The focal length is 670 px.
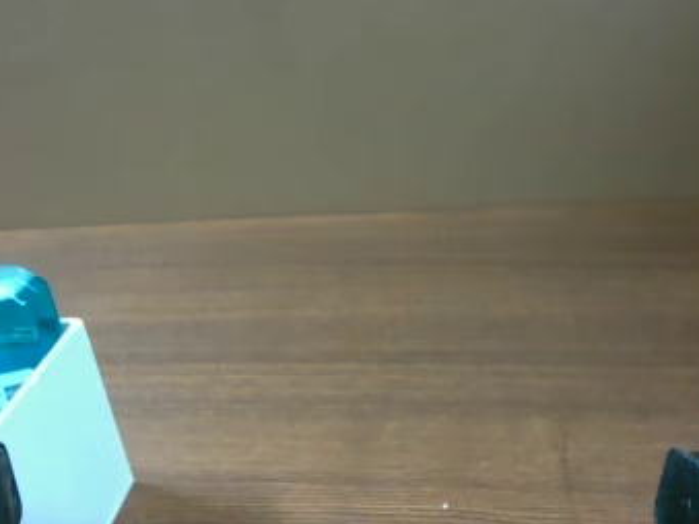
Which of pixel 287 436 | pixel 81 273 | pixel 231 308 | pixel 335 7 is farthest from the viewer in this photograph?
pixel 81 273

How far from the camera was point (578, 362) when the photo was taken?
0.410 meters

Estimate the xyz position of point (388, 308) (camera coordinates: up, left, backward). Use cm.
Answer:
(-3.3, -2.8, -48.2)

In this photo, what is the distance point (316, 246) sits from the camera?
1.901 feet

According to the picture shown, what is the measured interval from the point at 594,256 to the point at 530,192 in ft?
0.359

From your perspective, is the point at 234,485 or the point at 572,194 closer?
the point at 234,485

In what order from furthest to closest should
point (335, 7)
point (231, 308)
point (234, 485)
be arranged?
point (335, 7), point (231, 308), point (234, 485)

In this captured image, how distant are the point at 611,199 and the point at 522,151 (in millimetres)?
95

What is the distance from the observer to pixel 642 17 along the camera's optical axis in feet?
1.720

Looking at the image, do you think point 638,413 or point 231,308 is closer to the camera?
point 638,413

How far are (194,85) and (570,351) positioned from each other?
38.4cm

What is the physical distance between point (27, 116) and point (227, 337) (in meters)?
0.318

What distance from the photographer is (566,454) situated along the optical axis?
0.345 metres

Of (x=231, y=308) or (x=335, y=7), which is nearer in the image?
(x=231, y=308)

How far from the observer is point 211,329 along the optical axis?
0.481 m

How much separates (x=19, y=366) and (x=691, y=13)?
53.3 cm

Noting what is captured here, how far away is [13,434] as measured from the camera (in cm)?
25.6

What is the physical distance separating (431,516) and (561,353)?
149mm

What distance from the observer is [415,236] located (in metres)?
0.578

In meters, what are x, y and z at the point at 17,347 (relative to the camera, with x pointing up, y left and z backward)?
(-0.035, 0.138, -0.281)

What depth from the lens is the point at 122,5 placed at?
0.555 meters

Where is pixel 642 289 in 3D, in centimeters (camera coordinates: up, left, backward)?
(-1.9, -20.8, -47.3)

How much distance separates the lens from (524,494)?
32.5 cm
